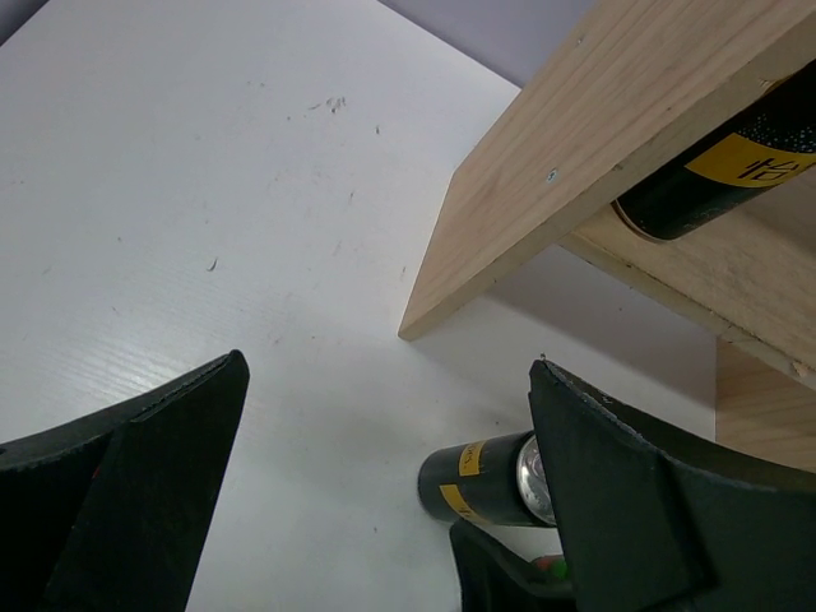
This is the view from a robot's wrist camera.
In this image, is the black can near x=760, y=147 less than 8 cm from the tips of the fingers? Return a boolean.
False
